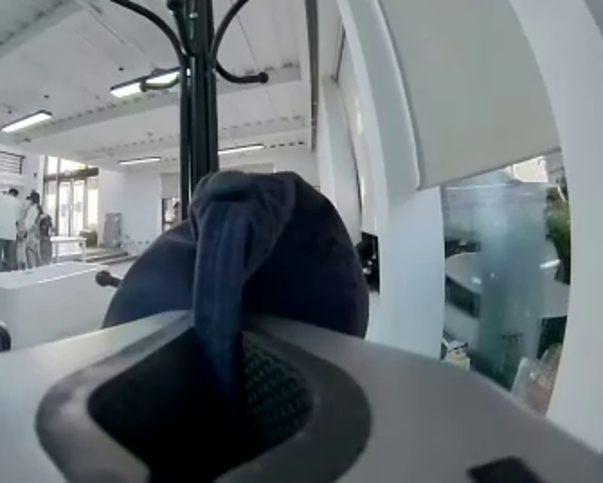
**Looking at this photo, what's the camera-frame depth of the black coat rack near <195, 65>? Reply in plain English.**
From where the picture was taken, the black coat rack near <195, 65> is about 323 millimeters away.

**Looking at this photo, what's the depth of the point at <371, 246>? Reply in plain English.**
From where the picture was taken, the point at <371, 246> is about 2553 millimeters away.

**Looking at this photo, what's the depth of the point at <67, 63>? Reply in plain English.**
From where the picture was taken, the point at <67, 63> is about 1756 millimeters away.

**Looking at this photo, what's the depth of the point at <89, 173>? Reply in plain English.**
From where the picture was taken, the point at <89, 173> is about 3442 millimeters away.

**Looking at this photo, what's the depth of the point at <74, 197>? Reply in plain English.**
From where the picture was taken, the point at <74, 197> is about 3312 millimeters away.

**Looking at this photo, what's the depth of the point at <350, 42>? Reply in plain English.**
From where the picture was taken, the point at <350, 42> is about 1134 millimeters away.

